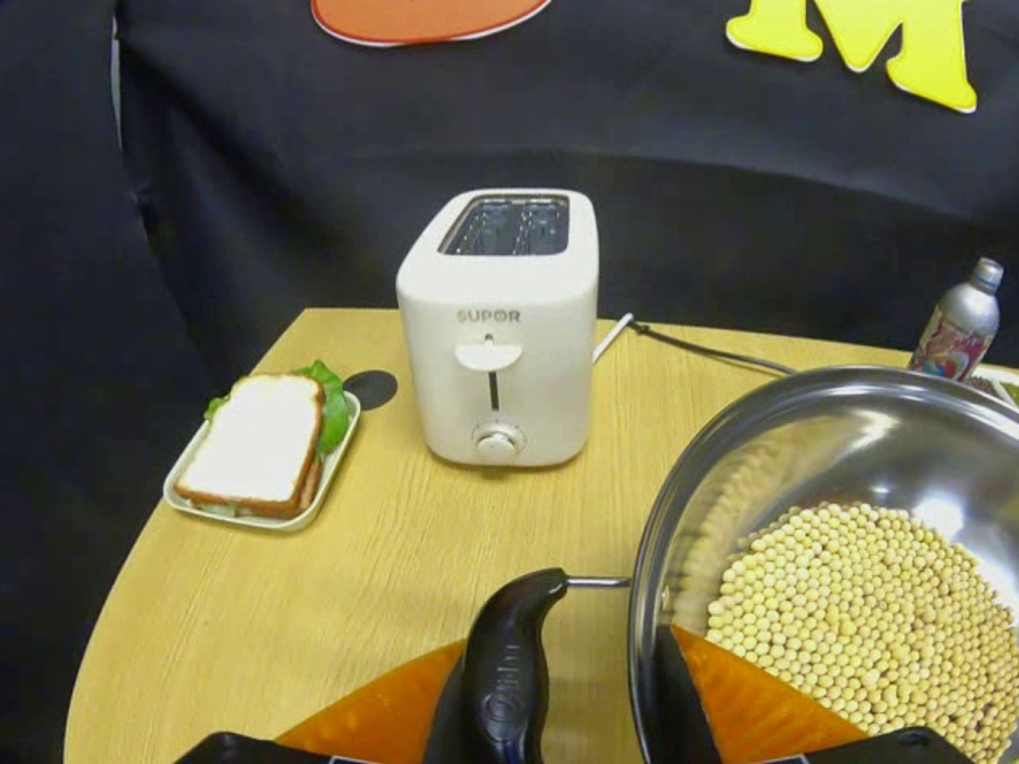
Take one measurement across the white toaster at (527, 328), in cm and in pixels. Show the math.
Actual span ≈ 11.0 cm
Endpoints: (402, 328), (596, 328)
Span in pixels = 596 - 402 = 194 px
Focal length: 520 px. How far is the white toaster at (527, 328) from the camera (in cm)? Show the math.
Depth = focal length × actual span / span in pixels = 520 × 11.0 / 194 = 29.5 cm
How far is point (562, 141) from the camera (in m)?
0.461
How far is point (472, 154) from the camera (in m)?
0.463
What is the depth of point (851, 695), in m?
0.151
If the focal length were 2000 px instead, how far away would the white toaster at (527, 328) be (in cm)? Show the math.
Depth = focal length × actual span / span in pixels = 2000 × 11.0 / 194 = 113.4 cm
